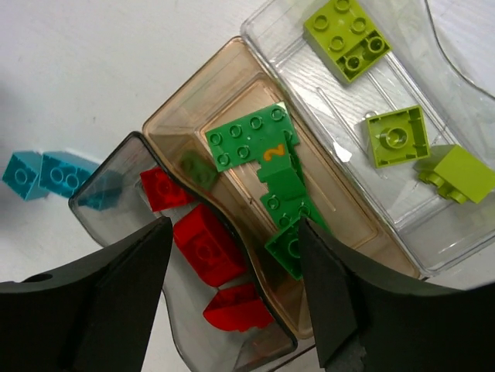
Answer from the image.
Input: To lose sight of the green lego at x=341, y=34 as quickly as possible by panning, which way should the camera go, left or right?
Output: left
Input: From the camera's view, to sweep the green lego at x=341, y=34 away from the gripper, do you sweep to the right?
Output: yes
